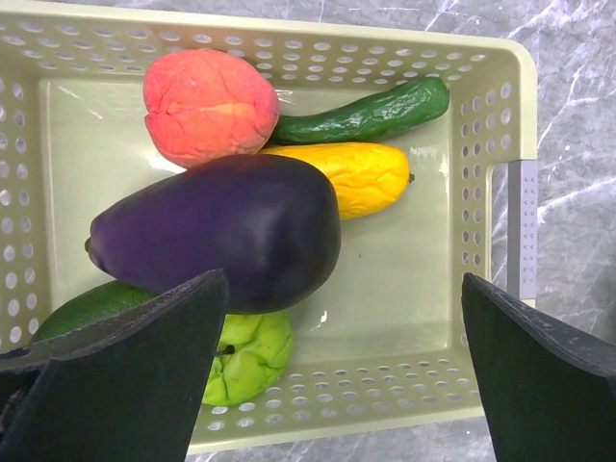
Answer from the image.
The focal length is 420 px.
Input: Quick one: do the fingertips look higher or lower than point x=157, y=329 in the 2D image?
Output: higher
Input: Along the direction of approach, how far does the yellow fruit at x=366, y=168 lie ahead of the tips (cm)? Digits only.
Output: 10.2
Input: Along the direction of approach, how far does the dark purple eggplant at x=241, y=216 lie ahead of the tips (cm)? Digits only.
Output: 3.3
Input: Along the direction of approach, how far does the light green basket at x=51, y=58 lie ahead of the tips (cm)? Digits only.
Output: 12.6
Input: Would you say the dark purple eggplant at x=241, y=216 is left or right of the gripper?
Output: left
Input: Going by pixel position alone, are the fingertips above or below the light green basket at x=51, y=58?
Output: below
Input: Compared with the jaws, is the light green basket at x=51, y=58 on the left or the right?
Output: left
